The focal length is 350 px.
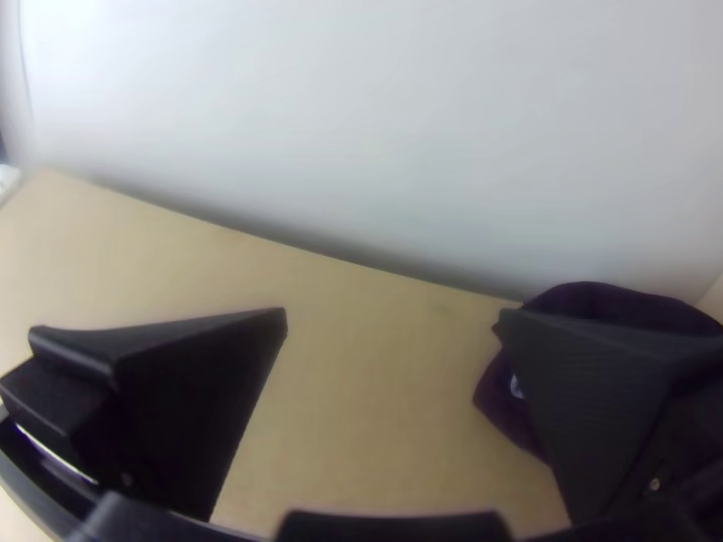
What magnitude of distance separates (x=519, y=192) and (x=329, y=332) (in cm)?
32.2

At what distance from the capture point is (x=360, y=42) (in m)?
0.359

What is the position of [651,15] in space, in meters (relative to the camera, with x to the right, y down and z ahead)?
(0.344, -0.298, 0.210)

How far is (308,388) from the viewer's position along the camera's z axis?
0.335 metres

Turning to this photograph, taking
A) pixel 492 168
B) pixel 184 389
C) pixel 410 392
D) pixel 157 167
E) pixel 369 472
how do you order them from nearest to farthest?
1. pixel 184 389
2. pixel 369 472
3. pixel 410 392
4. pixel 492 168
5. pixel 157 167

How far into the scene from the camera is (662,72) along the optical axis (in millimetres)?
254

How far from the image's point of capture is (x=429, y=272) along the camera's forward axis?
59.4cm

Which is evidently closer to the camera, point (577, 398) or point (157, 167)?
point (577, 398)

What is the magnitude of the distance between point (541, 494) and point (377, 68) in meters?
0.527

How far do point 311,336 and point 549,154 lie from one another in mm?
382

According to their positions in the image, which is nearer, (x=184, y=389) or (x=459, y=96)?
(x=184, y=389)

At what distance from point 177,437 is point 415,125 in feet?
1.446

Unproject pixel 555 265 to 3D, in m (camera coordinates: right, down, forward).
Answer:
(0.326, -0.002, 0.517)

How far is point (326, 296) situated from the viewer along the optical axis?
417 millimetres

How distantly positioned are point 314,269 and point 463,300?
196mm

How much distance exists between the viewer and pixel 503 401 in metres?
0.304

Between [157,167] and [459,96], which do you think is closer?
[459,96]

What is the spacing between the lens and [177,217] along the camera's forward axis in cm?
47.6

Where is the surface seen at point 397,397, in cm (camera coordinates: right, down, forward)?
(3.4, 13.2, 33.8)

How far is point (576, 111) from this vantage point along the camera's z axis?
341 mm

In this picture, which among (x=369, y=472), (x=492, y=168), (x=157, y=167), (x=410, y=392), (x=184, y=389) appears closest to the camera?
(x=184, y=389)

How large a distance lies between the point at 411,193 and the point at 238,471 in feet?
1.390

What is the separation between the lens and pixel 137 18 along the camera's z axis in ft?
1.245
